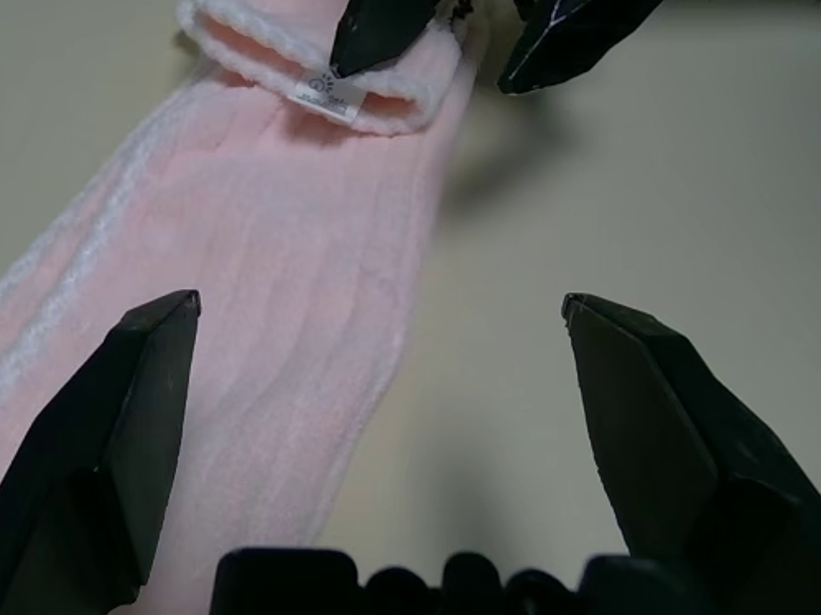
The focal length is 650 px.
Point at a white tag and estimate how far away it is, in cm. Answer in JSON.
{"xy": [333, 96], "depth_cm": 24.7}
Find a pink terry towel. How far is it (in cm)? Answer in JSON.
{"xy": [242, 198], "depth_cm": 22.9}
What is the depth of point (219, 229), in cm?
22.0
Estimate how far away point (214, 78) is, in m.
0.275
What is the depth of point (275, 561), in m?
0.064
